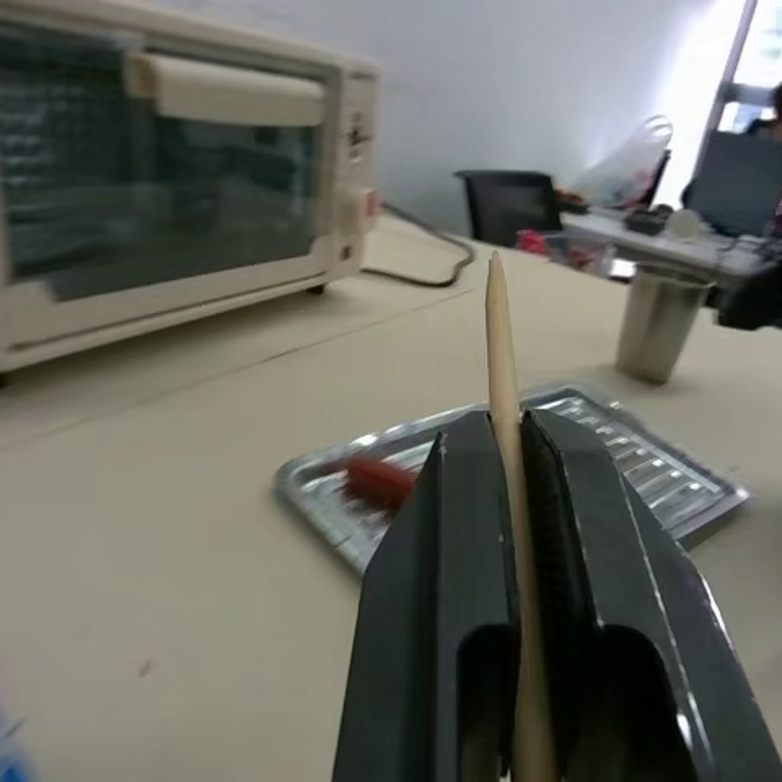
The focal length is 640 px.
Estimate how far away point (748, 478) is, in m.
0.401
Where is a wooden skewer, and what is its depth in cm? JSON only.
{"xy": [533, 729], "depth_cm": 6.6}
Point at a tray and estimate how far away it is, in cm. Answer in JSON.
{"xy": [685, 496], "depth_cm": 35.8}
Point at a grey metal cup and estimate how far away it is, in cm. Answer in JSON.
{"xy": [663, 305], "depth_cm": 49.0}
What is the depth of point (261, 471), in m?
0.327
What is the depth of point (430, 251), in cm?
82.8
